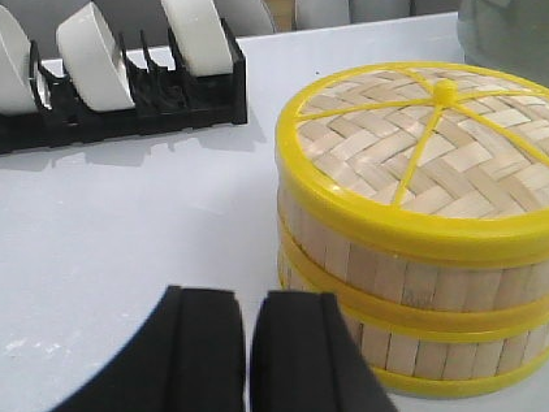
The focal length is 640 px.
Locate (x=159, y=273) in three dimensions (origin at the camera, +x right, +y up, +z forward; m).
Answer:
(-0.095, -0.056, 0.525)

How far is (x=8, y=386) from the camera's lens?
435mm

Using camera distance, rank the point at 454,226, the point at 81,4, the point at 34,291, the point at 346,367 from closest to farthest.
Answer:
the point at 346,367 < the point at 454,226 < the point at 34,291 < the point at 81,4

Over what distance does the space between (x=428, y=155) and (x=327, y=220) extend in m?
0.073

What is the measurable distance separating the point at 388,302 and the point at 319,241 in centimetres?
5.6

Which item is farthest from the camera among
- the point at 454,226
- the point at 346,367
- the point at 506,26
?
the point at 506,26

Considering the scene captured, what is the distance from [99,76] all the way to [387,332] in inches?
15.61

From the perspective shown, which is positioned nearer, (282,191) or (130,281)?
(282,191)

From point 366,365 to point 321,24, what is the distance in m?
0.963

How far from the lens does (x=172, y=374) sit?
8.7 cm

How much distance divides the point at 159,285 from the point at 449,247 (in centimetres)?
25.0

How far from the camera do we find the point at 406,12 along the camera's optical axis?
3.652ft

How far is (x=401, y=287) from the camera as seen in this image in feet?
1.260

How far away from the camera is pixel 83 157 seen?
0.660 m

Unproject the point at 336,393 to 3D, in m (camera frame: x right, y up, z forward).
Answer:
(0.008, -0.025, 0.086)

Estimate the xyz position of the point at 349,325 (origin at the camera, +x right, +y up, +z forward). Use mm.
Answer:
(49, -78, 421)

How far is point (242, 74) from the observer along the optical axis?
26.98 inches

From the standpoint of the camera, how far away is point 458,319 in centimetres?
39.0

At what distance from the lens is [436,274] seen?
37.1cm

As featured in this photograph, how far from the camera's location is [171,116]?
0.688 m

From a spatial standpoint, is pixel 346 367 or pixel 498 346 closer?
pixel 346 367

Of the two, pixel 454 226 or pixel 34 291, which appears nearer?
pixel 454 226

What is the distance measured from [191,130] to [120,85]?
95 mm
